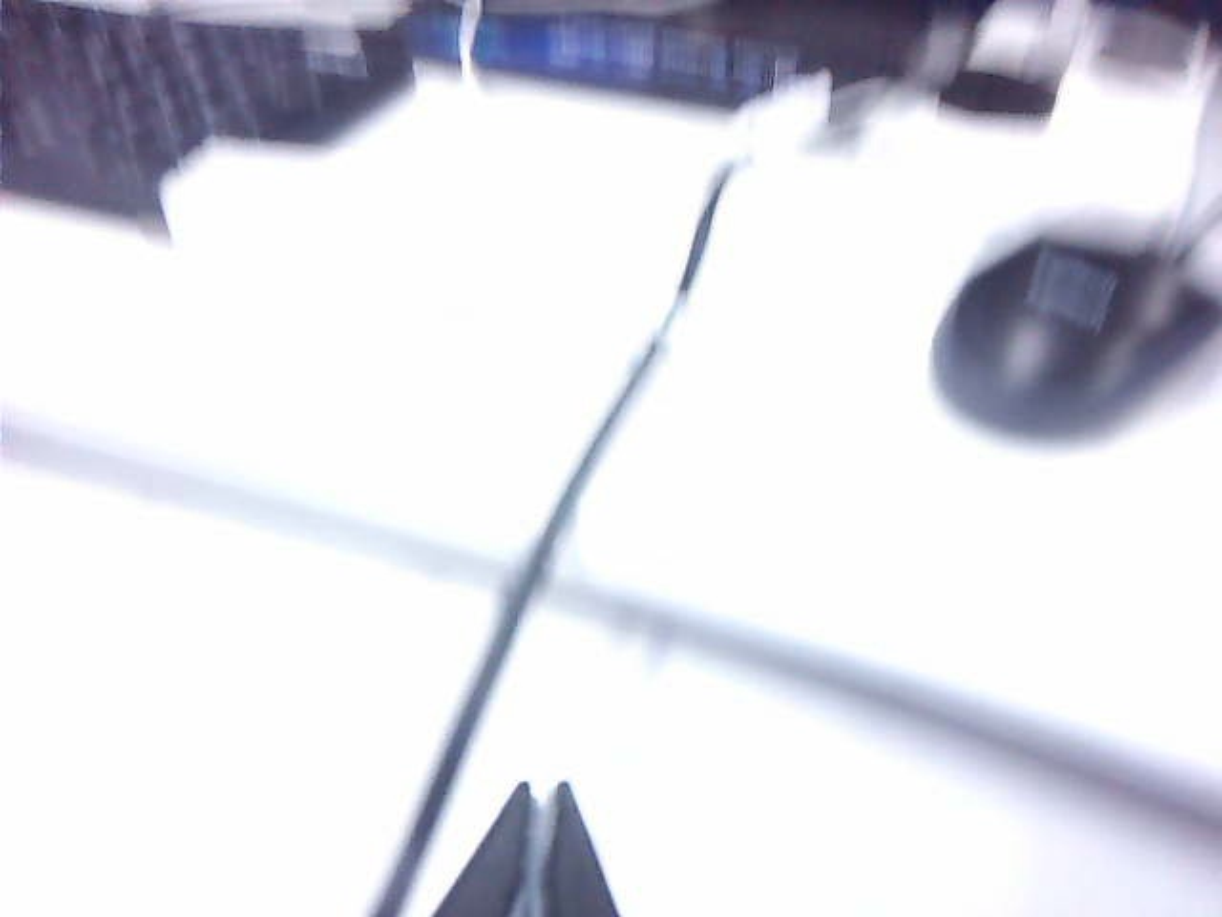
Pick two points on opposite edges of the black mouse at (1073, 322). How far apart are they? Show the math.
True size: about 6.9 cm
Edge pixels: (972, 416), (1152, 250)
Size in the image = sqrt((1152 - 972)^2 + (416 - 250)^2) = 245 px
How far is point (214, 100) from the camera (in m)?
0.345
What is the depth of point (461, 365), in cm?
25.3
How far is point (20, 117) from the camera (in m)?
0.317
